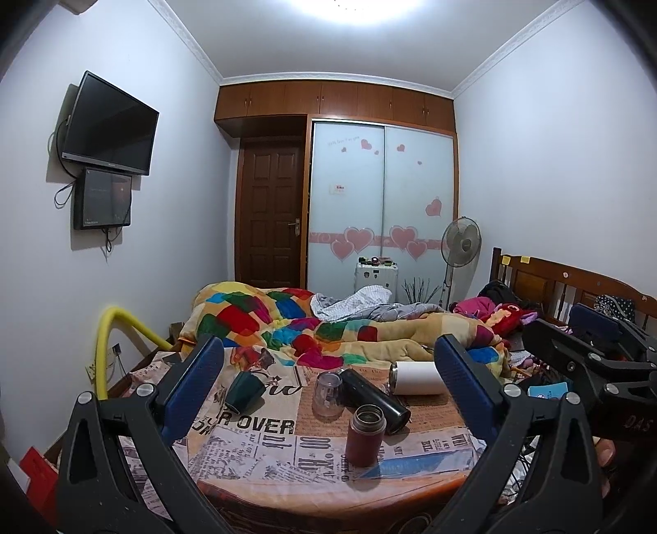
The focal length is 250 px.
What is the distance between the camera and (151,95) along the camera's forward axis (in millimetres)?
1098

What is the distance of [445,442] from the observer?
1.247ft

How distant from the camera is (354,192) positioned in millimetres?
2372

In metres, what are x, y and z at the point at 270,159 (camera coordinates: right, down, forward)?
(-0.741, -1.315, 2.908)

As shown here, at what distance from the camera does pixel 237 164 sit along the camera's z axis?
2.894 meters

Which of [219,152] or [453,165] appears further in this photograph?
[219,152]

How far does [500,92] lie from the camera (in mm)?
1342

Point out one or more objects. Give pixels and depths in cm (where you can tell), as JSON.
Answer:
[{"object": "white tumbler", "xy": [416, 377], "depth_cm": 51.7}, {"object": "black flask", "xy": [374, 400]}, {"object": "clear glass", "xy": [327, 395]}, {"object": "dark green cup", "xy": [244, 390], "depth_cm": 47.8}, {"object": "maroon thermos", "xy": [366, 435], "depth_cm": 32.2}, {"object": "patchwork quilt", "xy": [328, 328], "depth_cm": 108.1}]

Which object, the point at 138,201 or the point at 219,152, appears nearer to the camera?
the point at 138,201

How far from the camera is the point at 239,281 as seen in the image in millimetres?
3127

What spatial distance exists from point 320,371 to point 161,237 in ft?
5.148

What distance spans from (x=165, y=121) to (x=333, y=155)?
1.581m

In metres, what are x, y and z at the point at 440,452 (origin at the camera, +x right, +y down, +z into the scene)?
(0.215, 0.364, 0.356)

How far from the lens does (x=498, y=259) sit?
5.214ft

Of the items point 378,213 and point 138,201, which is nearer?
point 138,201

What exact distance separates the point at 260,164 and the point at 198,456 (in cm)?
311.5

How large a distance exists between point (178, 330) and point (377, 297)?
1.599 meters

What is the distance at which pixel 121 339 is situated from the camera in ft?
3.567
